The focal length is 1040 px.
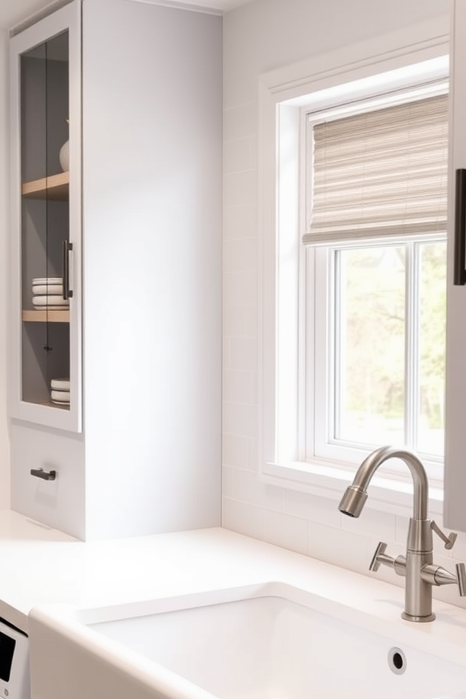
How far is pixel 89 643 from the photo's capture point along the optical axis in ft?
6.07

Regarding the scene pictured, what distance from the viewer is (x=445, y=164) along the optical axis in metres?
2.40

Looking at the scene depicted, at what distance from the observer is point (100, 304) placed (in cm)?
291

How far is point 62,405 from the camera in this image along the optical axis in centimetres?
299

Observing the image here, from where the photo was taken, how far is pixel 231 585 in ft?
7.81

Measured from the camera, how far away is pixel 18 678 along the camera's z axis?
214 centimetres

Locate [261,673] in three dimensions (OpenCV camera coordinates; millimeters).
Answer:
(66, 748, 2374)

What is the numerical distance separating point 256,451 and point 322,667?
802 millimetres

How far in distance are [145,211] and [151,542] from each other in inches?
36.9

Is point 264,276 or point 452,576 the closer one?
point 452,576

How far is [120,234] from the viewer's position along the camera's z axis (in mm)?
2929

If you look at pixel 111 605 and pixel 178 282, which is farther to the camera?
pixel 178 282

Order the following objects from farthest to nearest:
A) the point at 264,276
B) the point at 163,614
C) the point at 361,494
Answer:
the point at 264,276
the point at 163,614
the point at 361,494

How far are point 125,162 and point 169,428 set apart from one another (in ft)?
2.53

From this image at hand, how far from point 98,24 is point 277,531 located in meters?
1.48

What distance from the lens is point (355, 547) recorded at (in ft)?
8.37

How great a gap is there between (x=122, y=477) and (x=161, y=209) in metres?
0.78

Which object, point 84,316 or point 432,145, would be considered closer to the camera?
point 432,145

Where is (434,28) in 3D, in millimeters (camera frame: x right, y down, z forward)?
(441, -703, 2284)

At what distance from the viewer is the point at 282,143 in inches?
111

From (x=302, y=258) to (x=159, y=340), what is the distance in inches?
19.0

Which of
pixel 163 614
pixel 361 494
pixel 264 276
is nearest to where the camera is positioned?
pixel 361 494

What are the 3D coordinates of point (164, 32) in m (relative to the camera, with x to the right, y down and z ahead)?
(-0.20, -0.91, 2.99)
